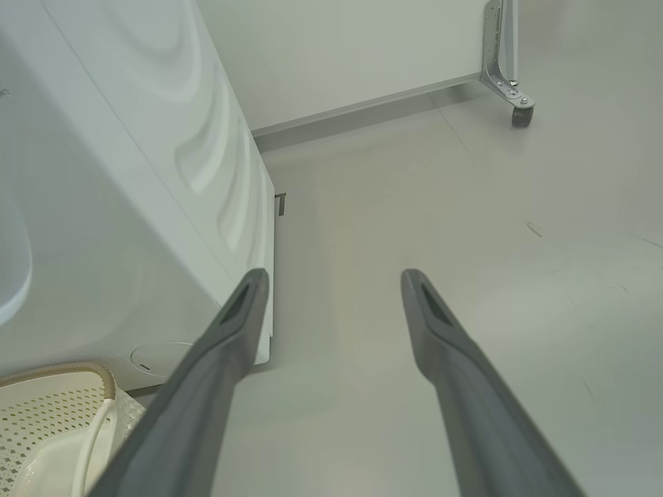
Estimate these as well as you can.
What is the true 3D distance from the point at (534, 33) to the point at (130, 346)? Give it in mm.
about 1396 mm
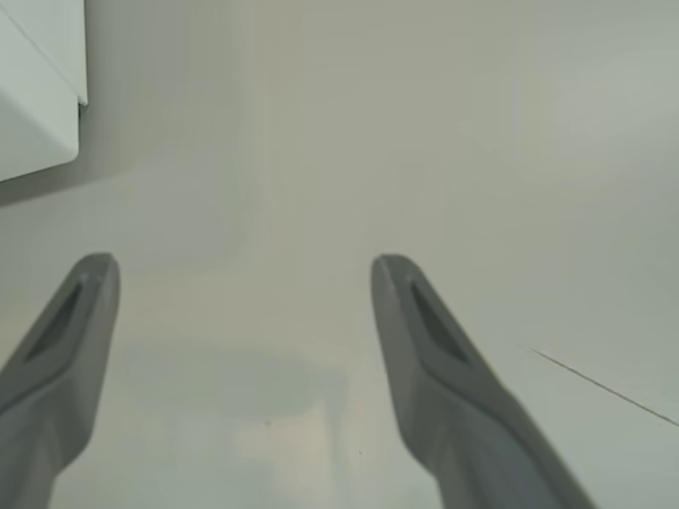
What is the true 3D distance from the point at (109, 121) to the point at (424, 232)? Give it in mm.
about 206 mm
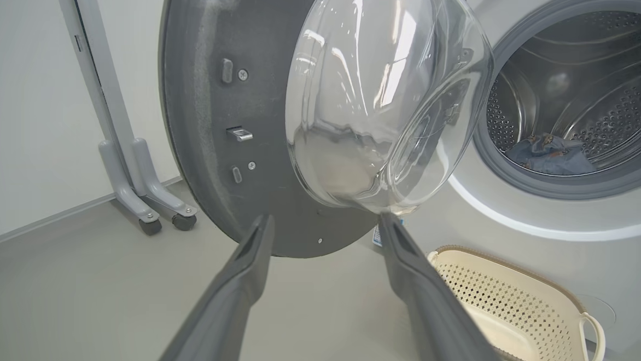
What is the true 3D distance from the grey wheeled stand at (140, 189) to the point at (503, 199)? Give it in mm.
about 919 mm
